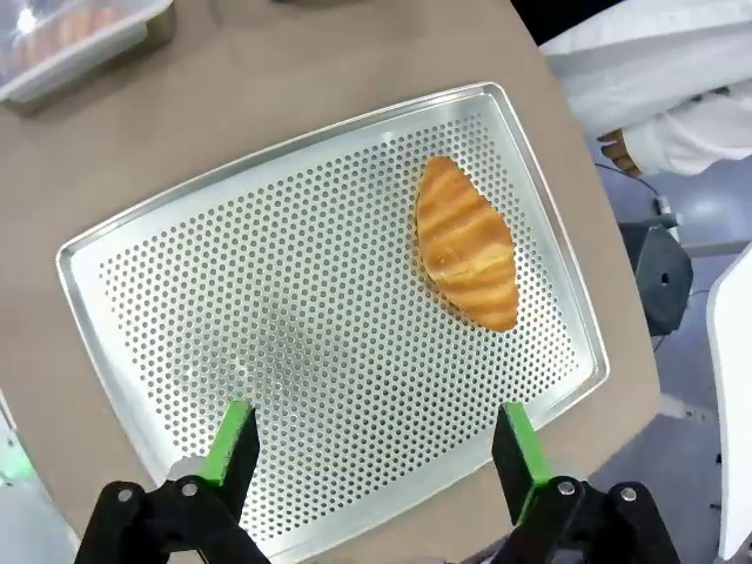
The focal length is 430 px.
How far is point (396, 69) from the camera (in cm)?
34.0
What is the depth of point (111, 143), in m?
0.282
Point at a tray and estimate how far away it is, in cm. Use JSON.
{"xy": [235, 304], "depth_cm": 30.5}
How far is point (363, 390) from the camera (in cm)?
32.6
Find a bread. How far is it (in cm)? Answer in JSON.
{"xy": [465, 242], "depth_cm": 30.1}
